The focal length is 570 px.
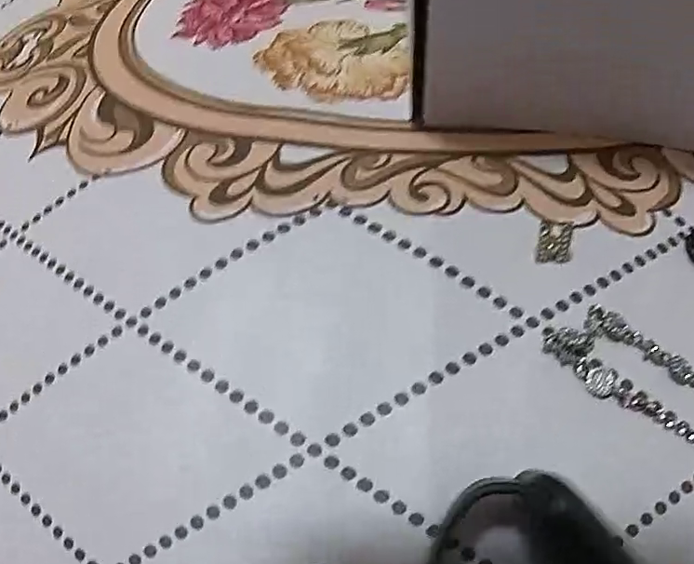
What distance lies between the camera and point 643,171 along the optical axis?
0.159 m

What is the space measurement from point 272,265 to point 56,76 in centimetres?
13.8

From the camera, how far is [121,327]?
0.149m

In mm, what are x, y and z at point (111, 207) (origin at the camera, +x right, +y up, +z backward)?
(-73, 27, -168)

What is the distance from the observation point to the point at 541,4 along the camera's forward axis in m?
0.123

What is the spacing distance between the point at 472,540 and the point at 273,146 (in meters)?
0.124

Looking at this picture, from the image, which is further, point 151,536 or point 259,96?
point 259,96

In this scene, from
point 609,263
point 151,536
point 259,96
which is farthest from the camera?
point 259,96

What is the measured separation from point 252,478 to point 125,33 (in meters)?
0.185

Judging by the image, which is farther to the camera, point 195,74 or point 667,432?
point 195,74

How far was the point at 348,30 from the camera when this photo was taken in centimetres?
19.2

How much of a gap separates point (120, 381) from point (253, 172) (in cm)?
7.0

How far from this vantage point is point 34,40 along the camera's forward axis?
8.59 inches

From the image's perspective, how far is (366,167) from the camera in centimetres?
16.4

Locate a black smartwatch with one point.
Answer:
(549, 547)

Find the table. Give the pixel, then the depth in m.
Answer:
(107, 380), 0.143 m

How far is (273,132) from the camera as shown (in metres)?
0.173

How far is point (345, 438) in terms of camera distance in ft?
0.429

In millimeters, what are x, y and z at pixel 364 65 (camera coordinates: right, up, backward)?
(4, 74, -183)
